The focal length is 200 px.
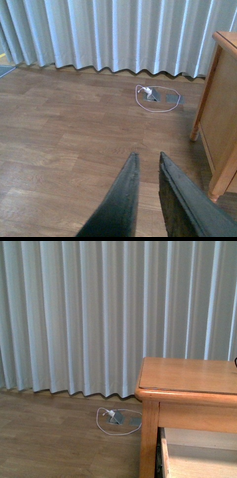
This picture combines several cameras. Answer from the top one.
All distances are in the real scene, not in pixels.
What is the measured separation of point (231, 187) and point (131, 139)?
1.730 ft

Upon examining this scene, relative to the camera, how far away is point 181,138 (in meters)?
1.030

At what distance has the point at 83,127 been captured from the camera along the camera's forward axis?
110.1 cm

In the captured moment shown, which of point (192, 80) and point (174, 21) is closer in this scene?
point (174, 21)

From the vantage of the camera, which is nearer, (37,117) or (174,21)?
(37,117)

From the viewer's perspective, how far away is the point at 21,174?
0.841 meters

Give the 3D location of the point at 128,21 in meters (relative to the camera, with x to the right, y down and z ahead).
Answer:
(0.078, -0.736, 1.496)

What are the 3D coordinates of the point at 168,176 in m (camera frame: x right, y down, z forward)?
(0.020, 0.023, 0.079)

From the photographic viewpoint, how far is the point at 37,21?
158.6cm

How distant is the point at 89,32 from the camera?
1.588m

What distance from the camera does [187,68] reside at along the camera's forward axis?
165.3 centimetres

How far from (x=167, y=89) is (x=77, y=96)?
670 millimetres

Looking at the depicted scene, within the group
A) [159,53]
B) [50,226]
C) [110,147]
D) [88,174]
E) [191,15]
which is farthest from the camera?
[159,53]

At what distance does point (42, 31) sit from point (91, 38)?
0.404 m

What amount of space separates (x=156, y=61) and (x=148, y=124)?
0.708m

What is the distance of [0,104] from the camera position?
130.6cm

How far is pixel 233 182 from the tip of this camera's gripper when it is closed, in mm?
623

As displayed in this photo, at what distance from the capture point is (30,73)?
1709mm

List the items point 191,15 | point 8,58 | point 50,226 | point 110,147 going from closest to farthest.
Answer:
point 50,226
point 110,147
point 191,15
point 8,58

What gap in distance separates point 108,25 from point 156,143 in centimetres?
103.2

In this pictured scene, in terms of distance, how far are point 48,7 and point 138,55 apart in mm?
755

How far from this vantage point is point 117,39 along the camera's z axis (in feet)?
5.169

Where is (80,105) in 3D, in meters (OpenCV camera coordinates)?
(-0.244, -0.085, 1.293)

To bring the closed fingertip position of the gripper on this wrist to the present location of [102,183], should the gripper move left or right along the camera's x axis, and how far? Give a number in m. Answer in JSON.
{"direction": "left", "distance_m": 0.079}

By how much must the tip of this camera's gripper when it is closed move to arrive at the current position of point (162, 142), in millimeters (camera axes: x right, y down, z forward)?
(213, 103, 900)

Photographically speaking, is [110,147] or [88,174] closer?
[88,174]

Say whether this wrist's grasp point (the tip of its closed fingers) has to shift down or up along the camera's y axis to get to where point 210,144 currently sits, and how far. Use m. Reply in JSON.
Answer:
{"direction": "down", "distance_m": 0.083}
